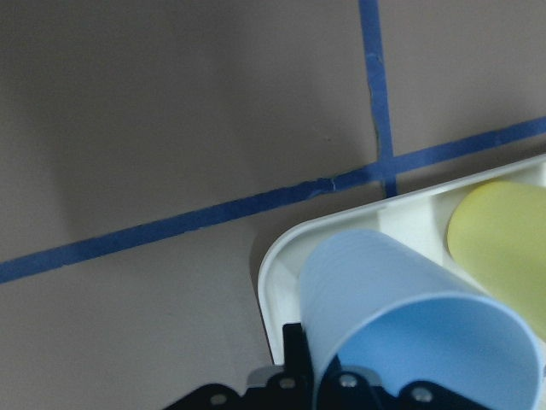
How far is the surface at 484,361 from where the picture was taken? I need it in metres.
The camera is 0.160 metres from the surface at 484,361.
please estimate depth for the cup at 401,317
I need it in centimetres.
It's 19.5 centimetres away.
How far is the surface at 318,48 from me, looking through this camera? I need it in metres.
Roughly 0.192 metres from the viewpoint.
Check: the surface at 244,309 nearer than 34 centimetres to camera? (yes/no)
yes
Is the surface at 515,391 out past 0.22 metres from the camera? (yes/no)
no
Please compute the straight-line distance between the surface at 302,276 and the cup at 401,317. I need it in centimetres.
They're about 5.2 centimetres apart.
